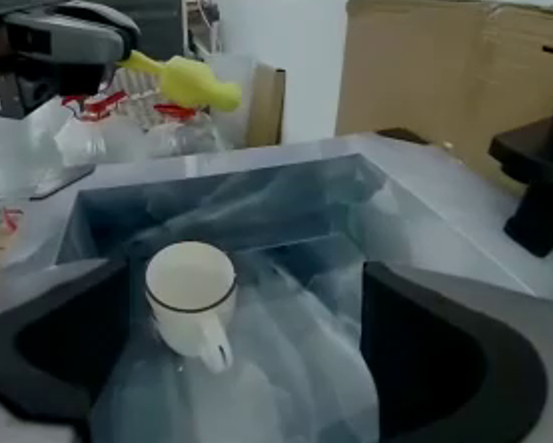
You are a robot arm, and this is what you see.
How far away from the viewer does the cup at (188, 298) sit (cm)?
23.8 cm
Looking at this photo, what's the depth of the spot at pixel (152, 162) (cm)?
32.9 cm
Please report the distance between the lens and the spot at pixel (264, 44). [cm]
97.0 cm
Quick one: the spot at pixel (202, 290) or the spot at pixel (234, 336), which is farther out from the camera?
the spot at pixel (234, 336)
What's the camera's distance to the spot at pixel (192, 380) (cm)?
28.1 cm
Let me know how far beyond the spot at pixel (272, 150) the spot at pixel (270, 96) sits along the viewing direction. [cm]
56.3 cm
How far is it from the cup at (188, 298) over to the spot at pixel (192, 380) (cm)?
10.1 cm
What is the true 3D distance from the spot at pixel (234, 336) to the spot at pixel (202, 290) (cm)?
10.4 cm
